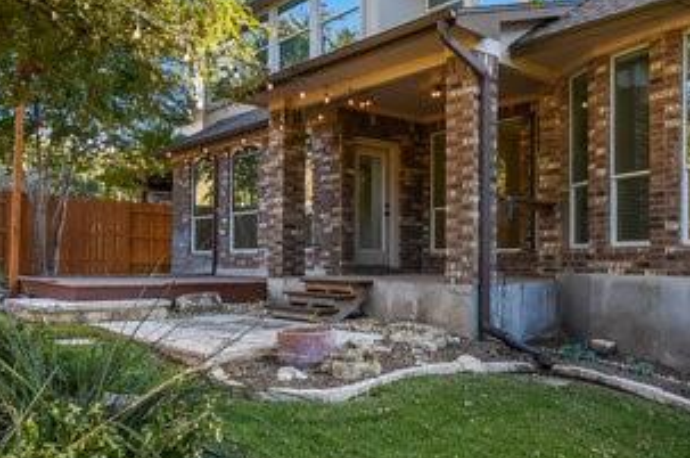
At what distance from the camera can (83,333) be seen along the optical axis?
6623 mm

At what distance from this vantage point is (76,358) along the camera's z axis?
3.87m

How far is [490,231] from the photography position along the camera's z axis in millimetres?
7921

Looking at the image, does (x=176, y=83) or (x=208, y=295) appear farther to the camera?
(x=208, y=295)

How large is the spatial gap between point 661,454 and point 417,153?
27.6ft

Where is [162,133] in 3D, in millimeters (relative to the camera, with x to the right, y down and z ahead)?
(-4121, -2190, 17093)

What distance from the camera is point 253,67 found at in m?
6.71

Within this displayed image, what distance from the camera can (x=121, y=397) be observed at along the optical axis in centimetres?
346

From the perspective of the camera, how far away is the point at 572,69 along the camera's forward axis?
9013mm

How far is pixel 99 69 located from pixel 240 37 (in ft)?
5.89

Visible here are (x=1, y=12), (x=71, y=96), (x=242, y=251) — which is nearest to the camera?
(x=1, y=12)

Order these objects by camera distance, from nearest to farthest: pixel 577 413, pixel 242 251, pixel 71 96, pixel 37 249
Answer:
pixel 577 413
pixel 71 96
pixel 242 251
pixel 37 249

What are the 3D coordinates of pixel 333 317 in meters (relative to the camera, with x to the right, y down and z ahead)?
(-0.12, 1.17, 9.37)

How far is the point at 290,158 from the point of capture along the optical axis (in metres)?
11.3

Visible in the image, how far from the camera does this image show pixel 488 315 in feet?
25.6

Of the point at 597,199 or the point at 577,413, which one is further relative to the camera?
the point at 597,199

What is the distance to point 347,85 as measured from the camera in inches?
403

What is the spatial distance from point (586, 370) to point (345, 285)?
4.05 m

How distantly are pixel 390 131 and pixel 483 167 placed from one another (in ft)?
13.9

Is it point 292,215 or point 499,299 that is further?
point 292,215

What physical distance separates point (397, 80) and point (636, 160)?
346 centimetres

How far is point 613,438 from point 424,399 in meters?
1.38

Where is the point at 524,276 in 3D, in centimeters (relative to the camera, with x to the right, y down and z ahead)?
(250, 66, 962)
